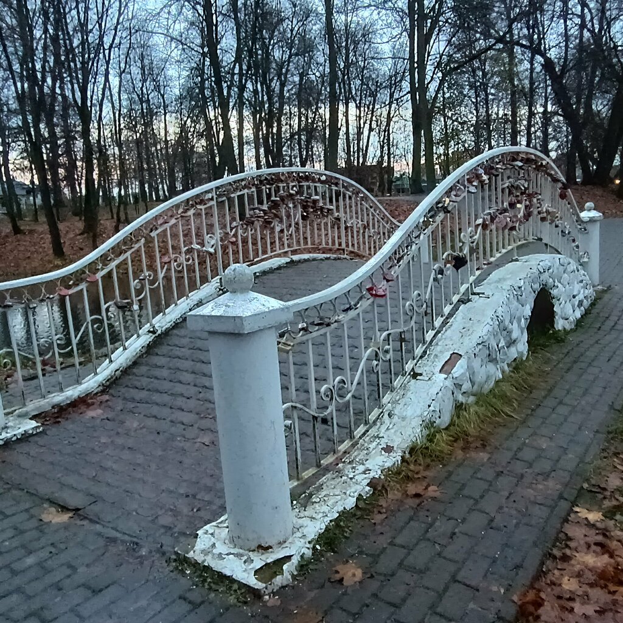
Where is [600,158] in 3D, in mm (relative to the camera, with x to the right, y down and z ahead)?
(10847, -5749, 22344)

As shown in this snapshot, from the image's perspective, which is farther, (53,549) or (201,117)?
(201,117)

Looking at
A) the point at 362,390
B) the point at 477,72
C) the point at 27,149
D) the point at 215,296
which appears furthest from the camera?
the point at 477,72

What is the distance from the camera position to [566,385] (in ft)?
15.8

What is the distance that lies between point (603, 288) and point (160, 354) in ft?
19.3

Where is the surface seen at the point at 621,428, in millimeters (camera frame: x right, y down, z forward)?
(2099, 789, 4027)

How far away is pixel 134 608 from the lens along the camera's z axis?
2.41 m

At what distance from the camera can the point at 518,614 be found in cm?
232

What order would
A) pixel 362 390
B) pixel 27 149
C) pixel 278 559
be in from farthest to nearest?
pixel 27 149
pixel 362 390
pixel 278 559

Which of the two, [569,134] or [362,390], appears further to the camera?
[569,134]

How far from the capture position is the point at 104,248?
511 cm

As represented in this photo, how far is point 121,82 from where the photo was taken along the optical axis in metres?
23.5

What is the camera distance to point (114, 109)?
24031 mm

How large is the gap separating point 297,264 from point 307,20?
59.6 feet

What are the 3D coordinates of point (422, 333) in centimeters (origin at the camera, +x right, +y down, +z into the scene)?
(79, 15, 425)

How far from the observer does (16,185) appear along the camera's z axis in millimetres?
50375

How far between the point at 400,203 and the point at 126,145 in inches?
542

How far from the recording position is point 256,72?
2025 cm

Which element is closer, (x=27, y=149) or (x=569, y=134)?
(x=27, y=149)

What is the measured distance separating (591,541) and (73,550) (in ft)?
8.06

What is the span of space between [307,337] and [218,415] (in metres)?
0.70

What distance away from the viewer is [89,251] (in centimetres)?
1819

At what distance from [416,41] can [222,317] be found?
18371mm
